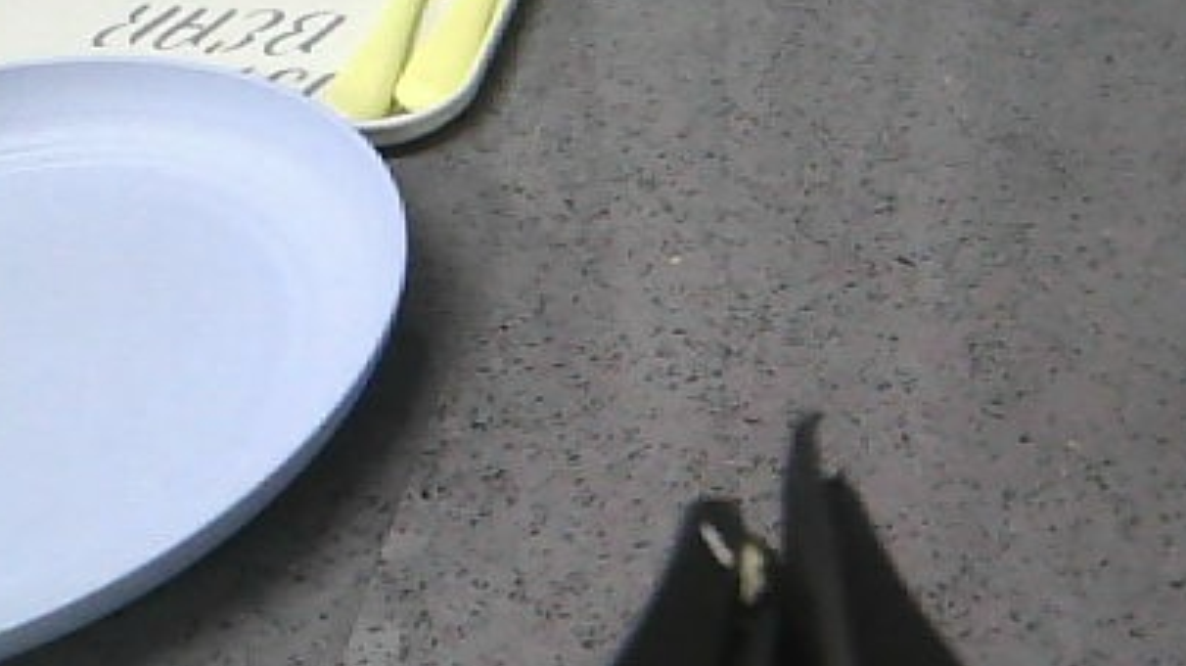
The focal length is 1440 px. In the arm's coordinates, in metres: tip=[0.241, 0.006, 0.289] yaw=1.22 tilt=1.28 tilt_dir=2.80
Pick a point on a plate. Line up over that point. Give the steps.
Plate: at (107, 274)
Spot straight below the gripper: below the picture
Offset right in the picture: about -0.195 m
Offset up in the picture: about 0.249 m
Picture right, in the arm's axes = (cos(yaw), sin(yaw)) = (cos(1.22), sin(1.22)) = (0.344, 0.939)
Picture up, in the arm's axes = (-sin(yaw), cos(yaw)) = (-0.939, 0.344)
Move = offset right * picture right + offset up * picture up = -0.195 * (0.344, 0.939) + 0.249 * (-0.939, 0.344) = (-0.301, -0.097) m
New position = tip + move = (0.241, 0.006) + (-0.301, -0.097) = (-0.060, -0.091) m
Length of the move = sqrt((-0.301)^2 + (-0.097)^2) = 0.316 m
Lined up before moving (within 0.02 m)? 0.316 >= 0.02, so no
